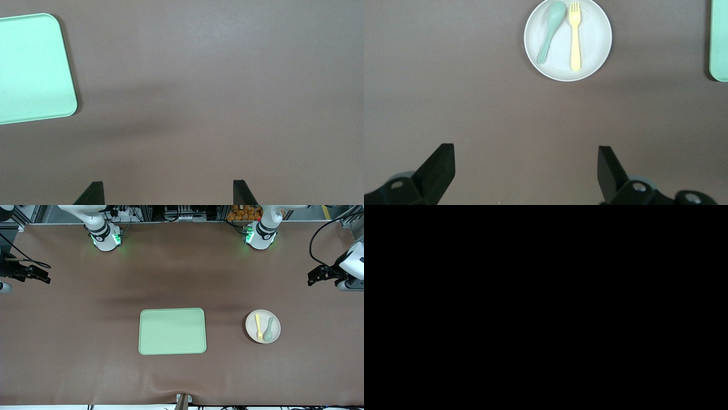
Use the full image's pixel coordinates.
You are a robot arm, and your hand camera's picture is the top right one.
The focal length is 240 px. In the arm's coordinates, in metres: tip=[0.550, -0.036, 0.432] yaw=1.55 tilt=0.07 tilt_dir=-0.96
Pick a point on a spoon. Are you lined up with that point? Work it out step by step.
Spoon: pixel (549, 33)
Where the gripper would land: (547, 70)
Offset right in the image ≈ 0.006 m
Offset up in the image ≈ 0.089 m
Image right, in the arm's axes = (cos(yaw), sin(yaw)) = (cos(1.55), sin(1.55)) = (0.021, 1.000)
Image up, in the arm's axes = (-sin(yaw), cos(yaw)) = (-1.000, 0.021)
Move = offset right * image right + offset up * image up = 0.006 * (0.021, 1.000) + 0.089 * (-1.000, 0.021) = (-0.089, 0.008) m
Goal = tip + move = (0.550, -0.036) + (-0.089, 0.008) = (0.461, -0.028) m
Length of the move = sqrt((-0.089)^2 + 0.008^2) = 0.089 m
Lined up (within 0.02 m)? 0.089 >= 0.02, so no
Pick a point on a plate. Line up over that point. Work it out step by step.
Plate: pixel (597, 40)
Where the gripper would land: (547, 70)
Offset right in the image ≈ 0.117 m
Offset up in the image ≈ 0.071 m
Image right, in the arm's axes = (cos(yaw), sin(yaw)) = (cos(1.55), sin(1.55)) = (0.021, 1.000)
Image up, in the arm's axes = (-sin(yaw), cos(yaw)) = (-1.000, 0.021)
Move = offset right * image right + offset up * image up = 0.117 * (0.021, 1.000) + 0.071 * (-1.000, 0.021) = (-0.069, 0.118) m
Goal = tip + move = (0.550, -0.036) + (-0.069, 0.118) = (0.481, 0.082) m
Length of the move = sqrt((-0.069)^2 + 0.118^2) = 0.137 m
Lined up before moving (within 0.02 m)? 0.137 >= 0.02, so no
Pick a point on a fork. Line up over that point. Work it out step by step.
Fork: pixel (576, 36)
Where the gripper would land: (547, 70)
Offset right in the image ≈ 0.068 m
Offset up in the image ≈ 0.079 m
Image right, in the arm's axes = (cos(yaw), sin(yaw)) = (cos(1.55), sin(1.55)) = (0.021, 1.000)
Image up, in the arm's axes = (-sin(yaw), cos(yaw)) = (-1.000, 0.021)
Move = offset right * image right + offset up * image up = 0.068 * (0.021, 1.000) + 0.079 * (-1.000, 0.021) = (-0.078, 0.070) m
Goal = tip + move = (0.550, -0.036) + (-0.078, 0.070) = (0.472, 0.034) m
Length of the move = sqrt((-0.078)^2 + 0.070^2) = 0.105 m
Lined up before moving (within 0.02 m)? 0.105 >= 0.02, so no
